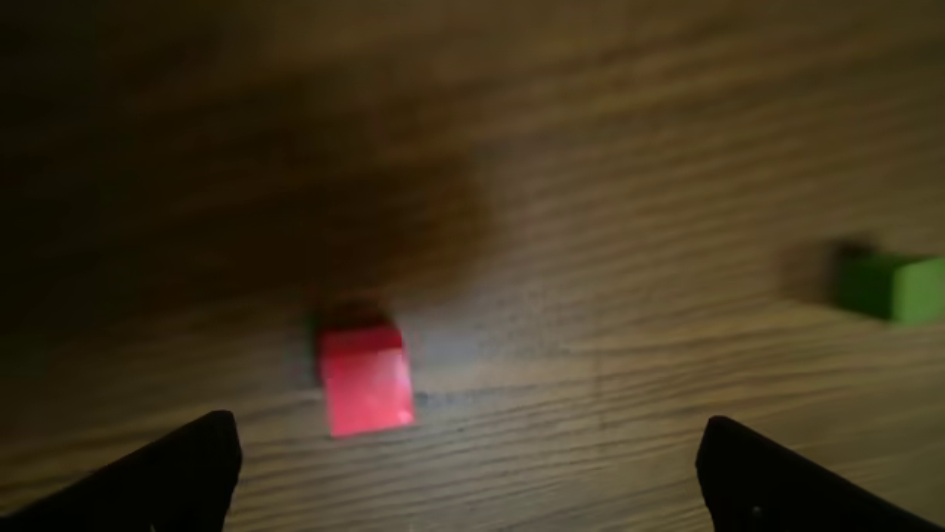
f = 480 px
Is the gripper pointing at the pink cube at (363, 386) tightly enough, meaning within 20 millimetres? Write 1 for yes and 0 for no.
0
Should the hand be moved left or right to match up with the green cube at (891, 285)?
right
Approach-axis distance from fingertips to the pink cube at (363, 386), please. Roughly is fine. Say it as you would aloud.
forty-four millimetres
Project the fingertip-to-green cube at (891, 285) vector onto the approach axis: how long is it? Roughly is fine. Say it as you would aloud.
one hundred nine millimetres
